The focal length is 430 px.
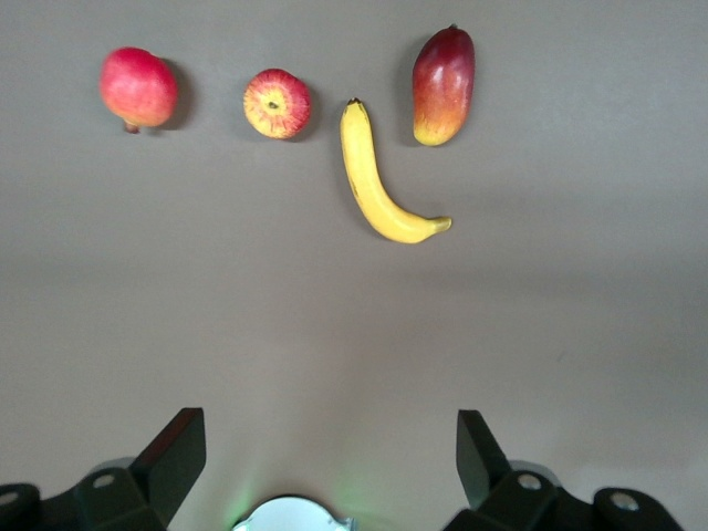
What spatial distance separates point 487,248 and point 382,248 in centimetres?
13.8

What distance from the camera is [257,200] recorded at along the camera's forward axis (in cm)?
54.2

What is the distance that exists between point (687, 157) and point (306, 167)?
472 millimetres

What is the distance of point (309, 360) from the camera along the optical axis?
60.9cm

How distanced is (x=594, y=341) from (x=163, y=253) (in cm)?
60.4

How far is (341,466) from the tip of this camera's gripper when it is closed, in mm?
557

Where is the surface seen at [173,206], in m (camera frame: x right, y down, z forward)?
(-0.234, -0.081, 0.543)

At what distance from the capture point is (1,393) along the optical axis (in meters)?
0.62

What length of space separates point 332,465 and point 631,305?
19.44 inches

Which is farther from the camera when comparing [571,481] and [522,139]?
[571,481]

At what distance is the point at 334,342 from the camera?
1.971ft

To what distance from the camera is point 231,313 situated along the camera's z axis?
1.925ft

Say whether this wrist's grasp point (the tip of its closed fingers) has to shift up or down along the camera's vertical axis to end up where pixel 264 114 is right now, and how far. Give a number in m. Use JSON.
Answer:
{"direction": "up", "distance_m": 0.227}

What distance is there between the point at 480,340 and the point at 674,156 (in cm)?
33.3

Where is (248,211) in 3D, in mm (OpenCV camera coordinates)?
(-139, -74, 546)

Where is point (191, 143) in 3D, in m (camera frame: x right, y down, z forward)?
(-0.202, -0.155, 0.520)

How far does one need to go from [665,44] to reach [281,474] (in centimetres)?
76.9

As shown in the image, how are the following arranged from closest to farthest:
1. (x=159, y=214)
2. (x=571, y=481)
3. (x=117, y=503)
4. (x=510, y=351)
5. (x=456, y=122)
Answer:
(x=117, y=503)
(x=456, y=122)
(x=159, y=214)
(x=510, y=351)
(x=571, y=481)

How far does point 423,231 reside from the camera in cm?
52.3

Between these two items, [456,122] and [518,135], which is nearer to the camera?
[456,122]

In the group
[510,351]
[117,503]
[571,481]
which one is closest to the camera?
[117,503]

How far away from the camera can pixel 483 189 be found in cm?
53.9

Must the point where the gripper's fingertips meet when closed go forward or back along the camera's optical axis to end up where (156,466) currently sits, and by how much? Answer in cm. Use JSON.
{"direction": "back", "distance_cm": 4.9}

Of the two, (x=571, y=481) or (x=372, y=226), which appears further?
(x=571, y=481)

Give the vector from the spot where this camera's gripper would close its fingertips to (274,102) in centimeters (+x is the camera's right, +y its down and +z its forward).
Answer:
(-7.7, -23.9, 28.6)

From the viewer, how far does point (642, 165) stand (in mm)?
530

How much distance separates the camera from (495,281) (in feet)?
1.89
